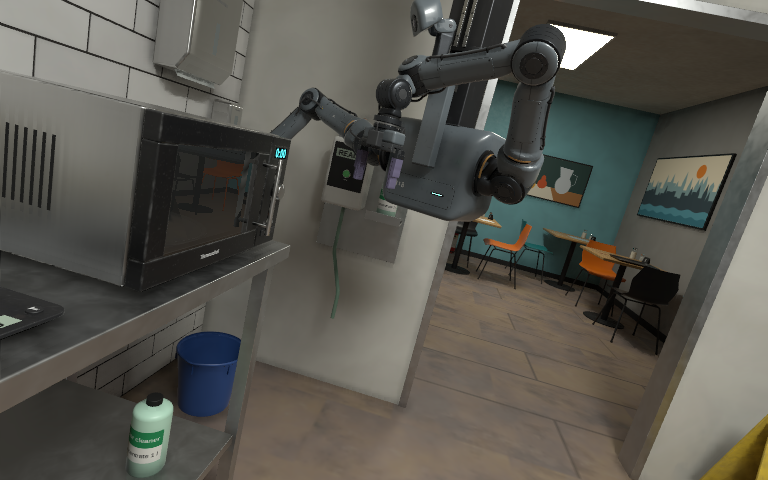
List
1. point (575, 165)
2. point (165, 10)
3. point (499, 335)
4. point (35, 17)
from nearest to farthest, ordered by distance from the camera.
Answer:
point (35, 17) < point (165, 10) < point (499, 335) < point (575, 165)

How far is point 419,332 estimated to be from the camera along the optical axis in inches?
78.78

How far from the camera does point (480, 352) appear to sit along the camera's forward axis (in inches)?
117.27

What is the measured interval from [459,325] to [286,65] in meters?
2.415

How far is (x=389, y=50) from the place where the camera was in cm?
181.9

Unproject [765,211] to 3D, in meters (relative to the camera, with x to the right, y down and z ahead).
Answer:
(1.596, -0.119, 1.699)

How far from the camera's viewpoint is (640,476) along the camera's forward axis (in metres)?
1.964

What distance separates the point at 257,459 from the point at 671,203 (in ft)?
17.415

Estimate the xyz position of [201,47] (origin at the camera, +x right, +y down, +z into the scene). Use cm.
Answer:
(-62.8, -66.2, 139.7)

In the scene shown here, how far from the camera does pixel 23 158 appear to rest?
2.026ft

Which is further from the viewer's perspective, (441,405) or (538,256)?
(538,256)

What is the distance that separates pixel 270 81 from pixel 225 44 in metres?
0.402

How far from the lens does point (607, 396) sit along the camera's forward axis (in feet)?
9.097

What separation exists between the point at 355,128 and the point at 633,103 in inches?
224.15

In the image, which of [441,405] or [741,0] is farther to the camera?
[441,405]

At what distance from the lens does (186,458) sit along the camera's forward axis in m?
1.097

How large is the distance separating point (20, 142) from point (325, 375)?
5.770ft

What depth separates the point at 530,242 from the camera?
6.363 meters

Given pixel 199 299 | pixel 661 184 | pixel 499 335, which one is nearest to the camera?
pixel 199 299

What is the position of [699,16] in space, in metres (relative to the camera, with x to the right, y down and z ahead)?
(1.275, -0.903, 1.641)

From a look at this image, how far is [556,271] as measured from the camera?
637.6cm

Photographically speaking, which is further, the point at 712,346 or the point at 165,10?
the point at 712,346

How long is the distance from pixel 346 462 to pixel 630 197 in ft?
19.740
